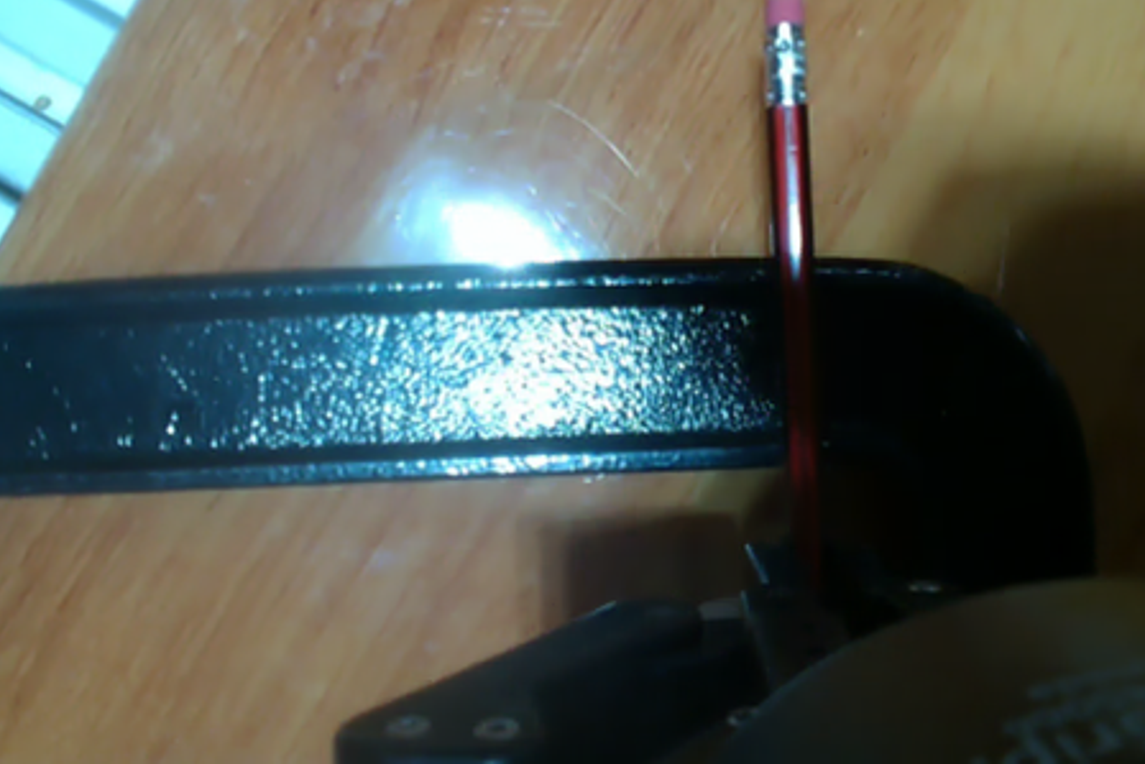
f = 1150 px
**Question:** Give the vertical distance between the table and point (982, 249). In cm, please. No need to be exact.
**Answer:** It's 0 centimeters up.

